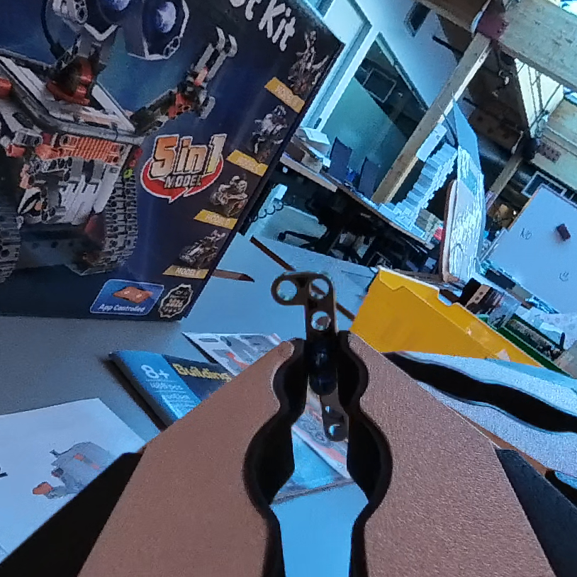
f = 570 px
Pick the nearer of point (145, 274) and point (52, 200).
Point (52, 200) is nearer.
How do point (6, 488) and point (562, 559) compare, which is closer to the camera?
I'd say point (562, 559).
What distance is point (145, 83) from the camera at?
Maybe 30.4 centimetres.
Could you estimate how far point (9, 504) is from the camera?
20.0 centimetres or so.
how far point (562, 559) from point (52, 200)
They're about 28.5 centimetres apart.
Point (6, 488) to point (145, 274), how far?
Close to 19.2 centimetres.
